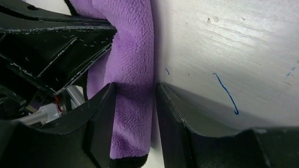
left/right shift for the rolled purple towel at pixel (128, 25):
Left: 0.2 inches.
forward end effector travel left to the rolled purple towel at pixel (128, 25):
0.8 inches.
